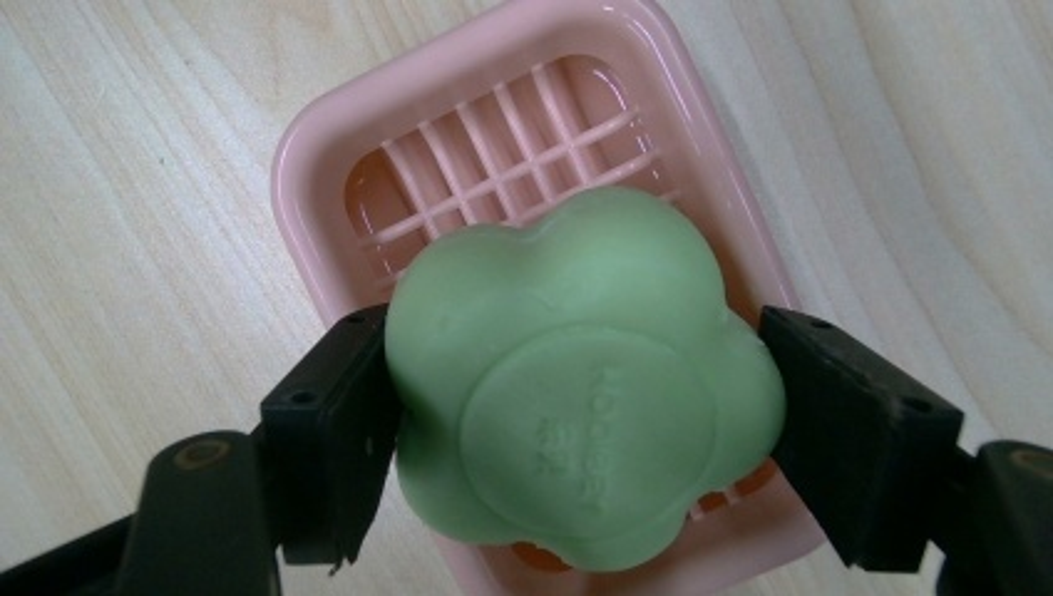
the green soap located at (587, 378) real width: 51mm
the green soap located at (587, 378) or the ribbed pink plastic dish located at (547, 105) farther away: the ribbed pink plastic dish
